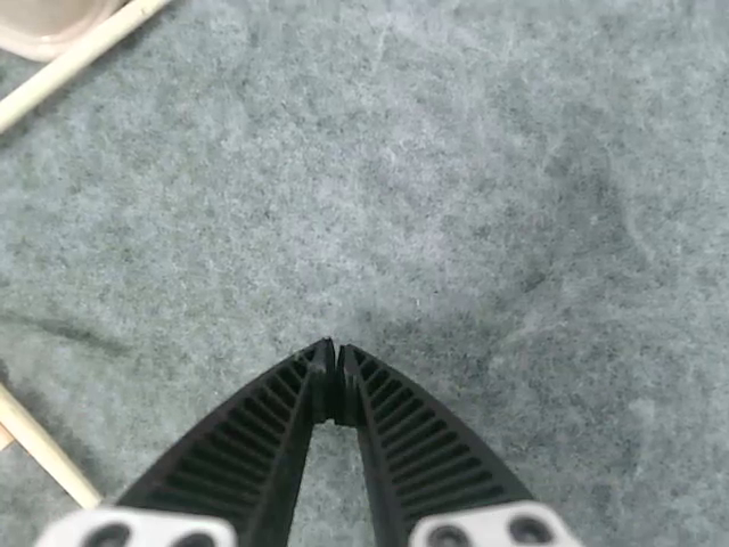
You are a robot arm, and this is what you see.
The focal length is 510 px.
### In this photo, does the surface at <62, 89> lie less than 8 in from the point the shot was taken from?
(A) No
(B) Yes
B

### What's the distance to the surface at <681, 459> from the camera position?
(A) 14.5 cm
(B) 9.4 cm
A

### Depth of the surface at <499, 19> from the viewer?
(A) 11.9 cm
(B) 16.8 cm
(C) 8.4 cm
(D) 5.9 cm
B

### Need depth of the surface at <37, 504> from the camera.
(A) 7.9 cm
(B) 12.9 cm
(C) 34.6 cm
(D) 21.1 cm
B

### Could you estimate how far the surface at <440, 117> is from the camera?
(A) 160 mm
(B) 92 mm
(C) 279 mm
A

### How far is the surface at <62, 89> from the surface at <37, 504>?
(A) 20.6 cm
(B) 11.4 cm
B

